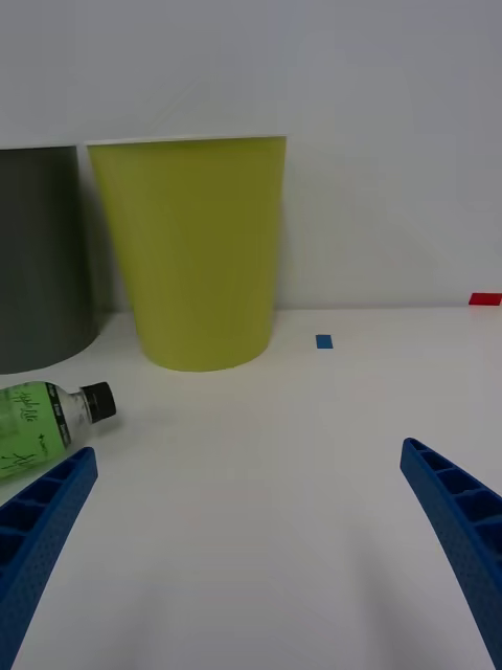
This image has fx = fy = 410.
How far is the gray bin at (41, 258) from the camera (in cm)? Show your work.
Physical span ≈ 23.2 cm
Edges: (48, 148), (48, 364)
Span in pixels = 364 - 148 = 216 px
Depth = focal length × physical span / span in pixels = 410 × 23.2 / 216 = 44.0 cm
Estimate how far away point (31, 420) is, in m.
0.295
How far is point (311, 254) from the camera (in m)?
0.558
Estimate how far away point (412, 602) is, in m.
0.222
